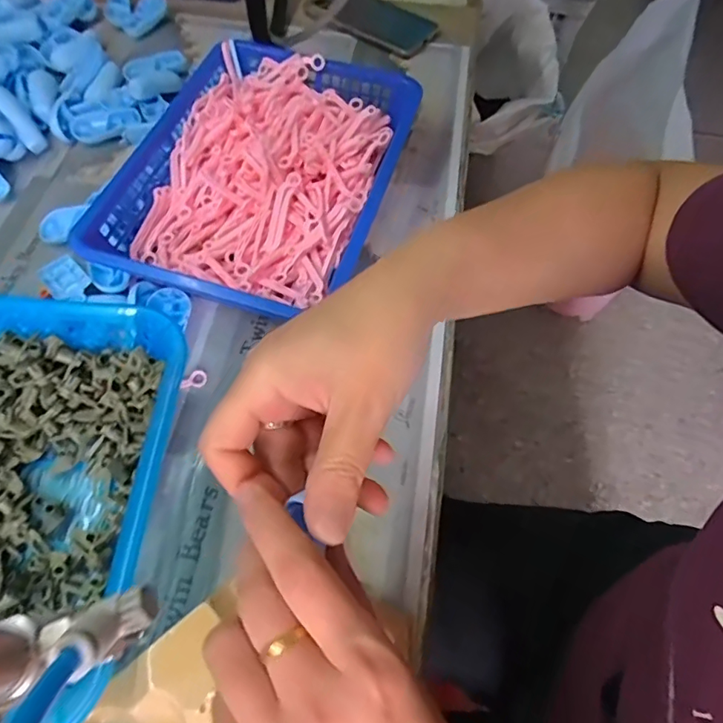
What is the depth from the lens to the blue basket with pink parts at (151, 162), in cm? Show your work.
Opposite edges: (103, 188), (353, 271)
Physical span parallel to the image plane ≈ 23.6 cm
Span in the image = √((353 - 103)² + (271 - 188)²) = 263 px
Focal length ≈ 500 px
Distance = focal length · physical span / span in the image = 500 · 23.6 / 263 = 44.9 cm
